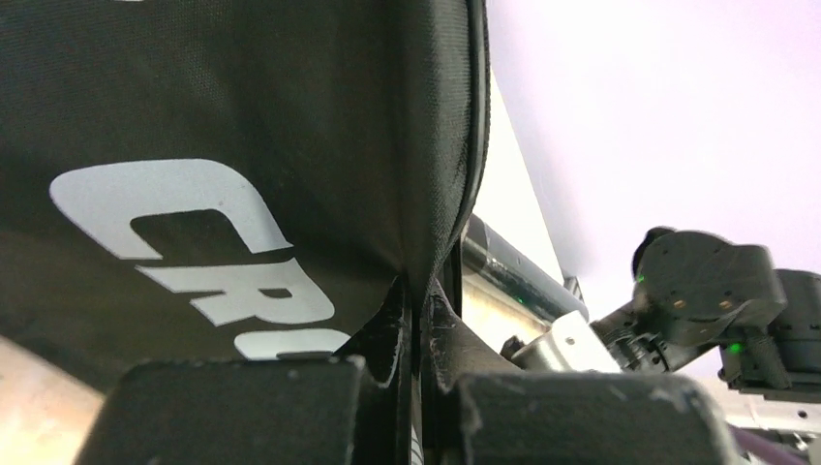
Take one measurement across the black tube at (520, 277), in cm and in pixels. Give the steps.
Real size ≈ 5.2 cm
Edge pixels: (507, 294), (533, 263)
Size in pixels = √((533 - 507)² + (294 - 263)²) = 40 px
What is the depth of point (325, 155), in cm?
12.3
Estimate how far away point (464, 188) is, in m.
0.100
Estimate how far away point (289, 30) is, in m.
0.103
